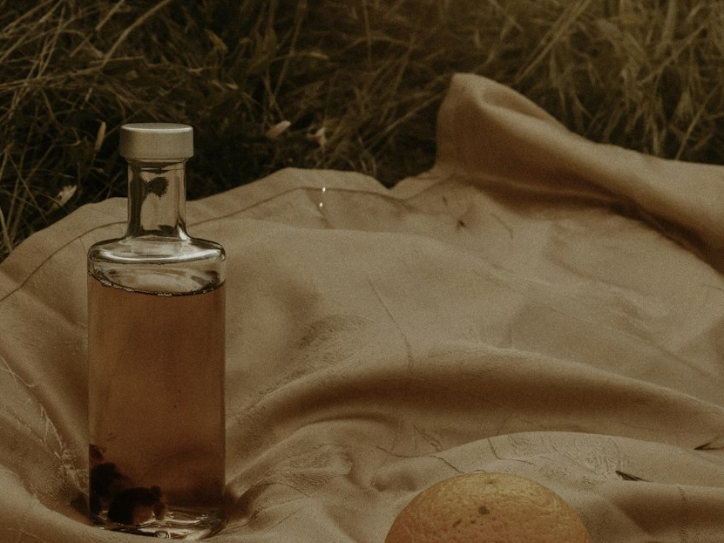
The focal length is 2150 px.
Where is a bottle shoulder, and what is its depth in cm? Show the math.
Location: (158, 263)
Endpoints: (87, 261), (224, 266)
Apparent span = sqrt((224 - 87)^2 + (266 - 261)^2) = 137 px
True span: about 5.5 cm
Depth = focal length * true span / apparent span = 2150 * 5.5 / 137 = 86.3 cm
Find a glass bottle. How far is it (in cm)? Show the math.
Location: (155, 352)
Endpoints: (155, 125), (159, 537)
Apparent span = sqrt((159 - 155)^2 + (537 - 125)^2) = 412 px
True span: about 16.4 cm
Depth = focal length * true span / apparent span = 2150 * 16.4 / 412 = 85.6 cm
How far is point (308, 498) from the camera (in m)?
0.87
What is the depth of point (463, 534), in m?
0.74
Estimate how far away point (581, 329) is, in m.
0.98
